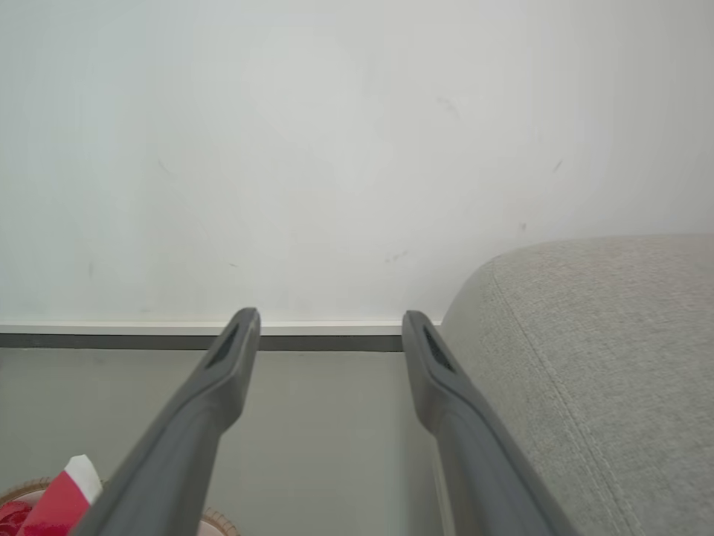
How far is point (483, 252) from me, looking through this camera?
~612 mm
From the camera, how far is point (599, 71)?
~485 mm
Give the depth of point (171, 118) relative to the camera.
~526 mm
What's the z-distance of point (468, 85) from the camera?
~499 mm
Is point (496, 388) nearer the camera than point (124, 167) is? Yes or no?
yes
